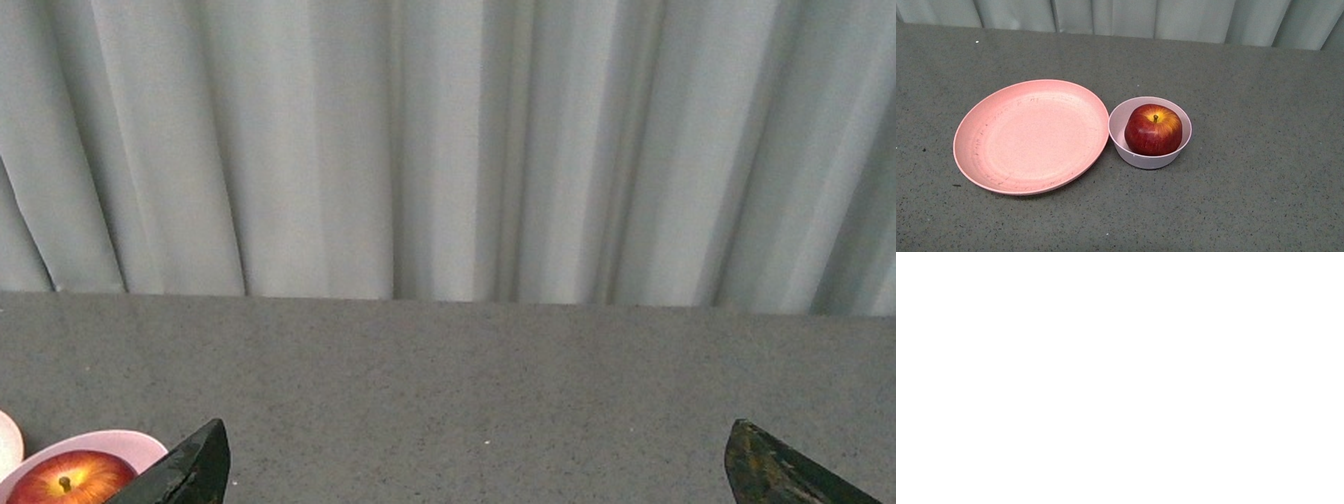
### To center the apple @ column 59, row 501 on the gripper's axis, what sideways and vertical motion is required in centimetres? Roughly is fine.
Go 23cm left and 22cm down.

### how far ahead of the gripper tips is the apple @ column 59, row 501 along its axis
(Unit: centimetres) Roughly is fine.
Something like 18cm.

